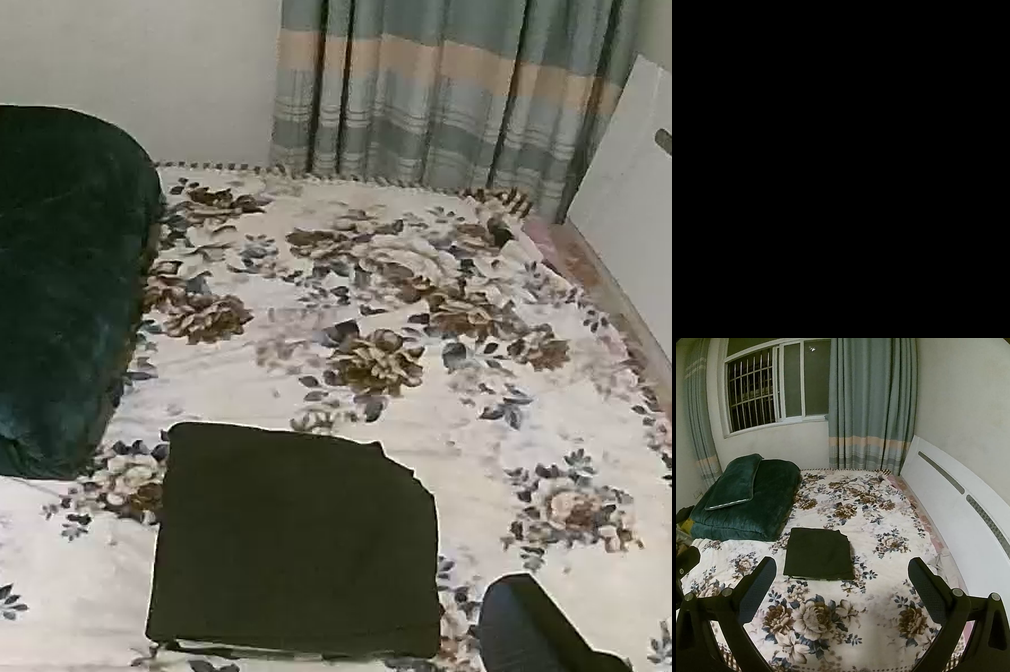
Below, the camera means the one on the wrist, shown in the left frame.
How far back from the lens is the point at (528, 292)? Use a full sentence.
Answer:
The z-distance from the camera to the point at (528, 292) is 53.7 in.
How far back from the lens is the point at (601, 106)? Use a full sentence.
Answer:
The z-distance from the camera to the point at (601, 106) is 67.3 in.
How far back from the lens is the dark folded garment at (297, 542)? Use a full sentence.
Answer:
The z-distance from the camera to the dark folded garment at (297, 542) is 28.4 in.
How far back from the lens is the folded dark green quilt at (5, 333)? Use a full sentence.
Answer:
The z-distance from the camera to the folded dark green quilt at (5, 333) is 32.6 in.
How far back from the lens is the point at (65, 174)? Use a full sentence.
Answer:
The z-distance from the camera to the point at (65, 174) is 43.2 in.
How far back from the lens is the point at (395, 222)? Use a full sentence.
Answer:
The z-distance from the camera to the point at (395, 222) is 59.4 in.
